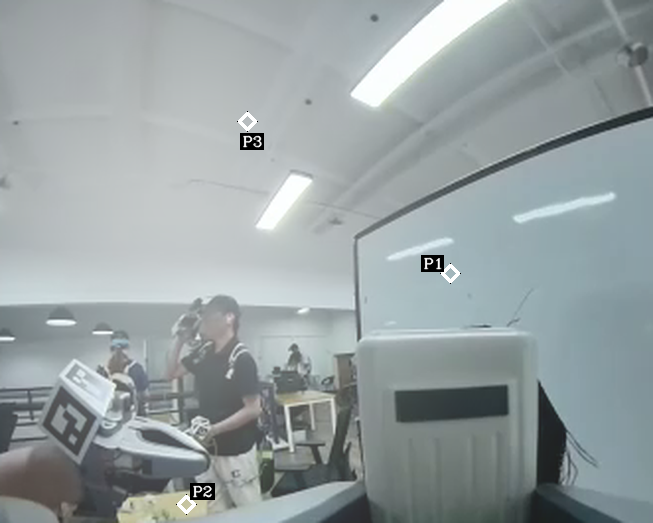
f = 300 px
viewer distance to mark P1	0.6 m
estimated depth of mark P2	1.1 m
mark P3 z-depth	3.5 m
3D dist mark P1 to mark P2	1.5 m
